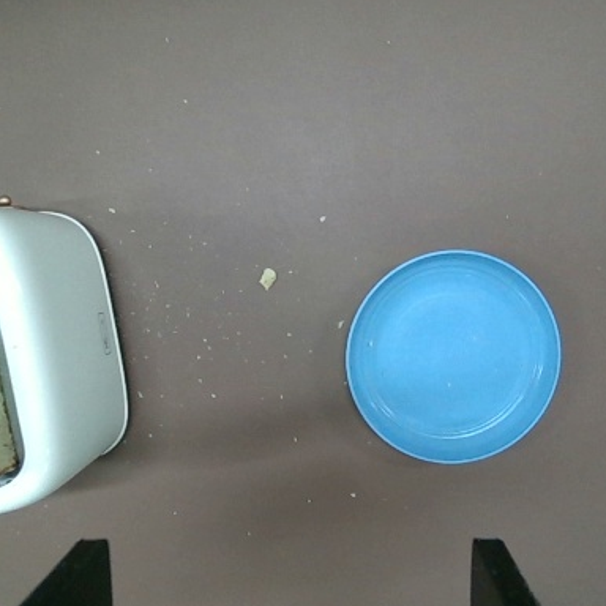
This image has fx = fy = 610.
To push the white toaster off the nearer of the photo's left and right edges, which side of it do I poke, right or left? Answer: Right.
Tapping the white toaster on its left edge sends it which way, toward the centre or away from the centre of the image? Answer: Toward the centre.
